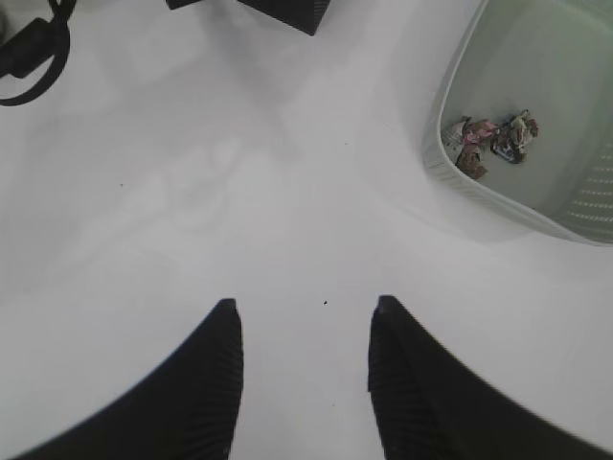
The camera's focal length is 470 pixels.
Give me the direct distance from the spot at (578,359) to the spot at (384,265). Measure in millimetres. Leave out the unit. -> 166
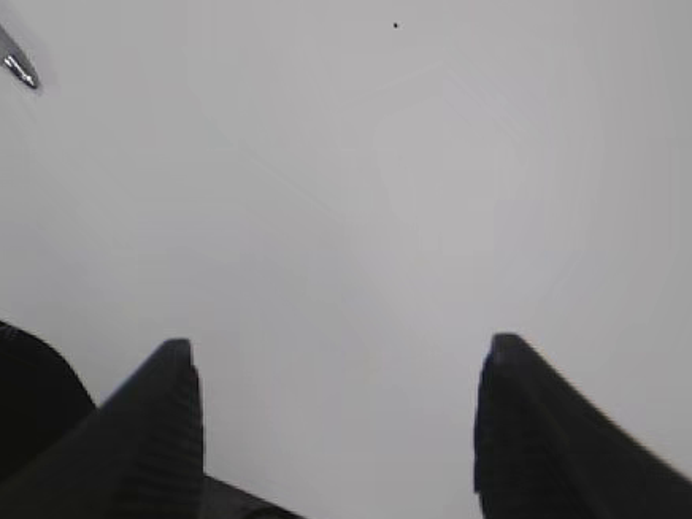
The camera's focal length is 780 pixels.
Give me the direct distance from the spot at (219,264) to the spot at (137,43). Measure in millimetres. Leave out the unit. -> 107
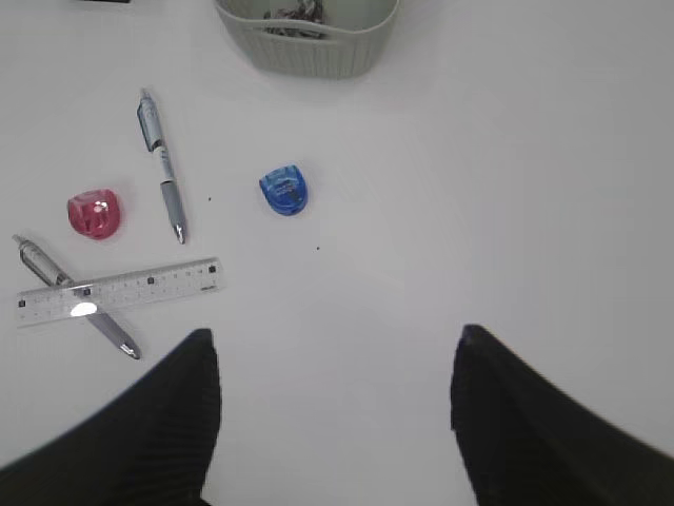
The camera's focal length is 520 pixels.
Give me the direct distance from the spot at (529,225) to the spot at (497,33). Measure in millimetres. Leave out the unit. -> 189
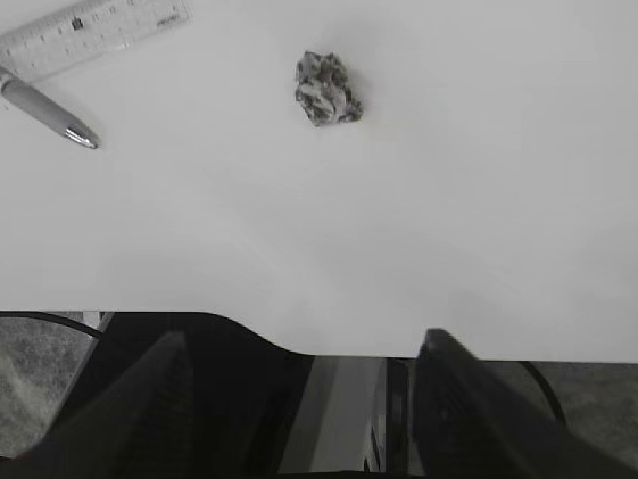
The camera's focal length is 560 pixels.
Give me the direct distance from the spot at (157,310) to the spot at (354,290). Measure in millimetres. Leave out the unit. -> 113
